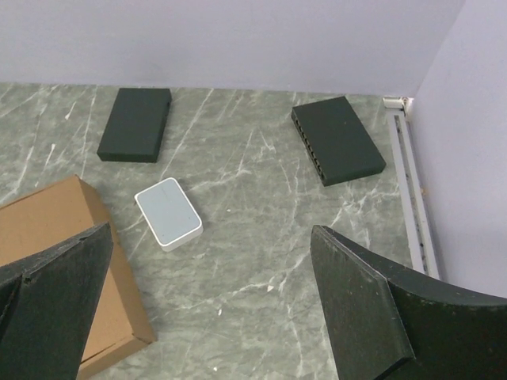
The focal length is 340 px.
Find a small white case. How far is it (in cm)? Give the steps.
Location: (170, 214)
Opposite edges: (148, 225), (190, 202)
Size in the image = sqrt((190 - 148)^2 + (225 - 202)^2) = 48 px
Real size ≈ 7.0 cm
Distance from the camera = focal length * real size / size in the image = 340 * 7.0 / 48 = 49.6 cm
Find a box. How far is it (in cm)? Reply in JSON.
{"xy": [26, 226], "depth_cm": 47.2}
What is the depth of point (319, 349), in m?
0.43
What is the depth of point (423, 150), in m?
0.59
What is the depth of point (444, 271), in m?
0.49
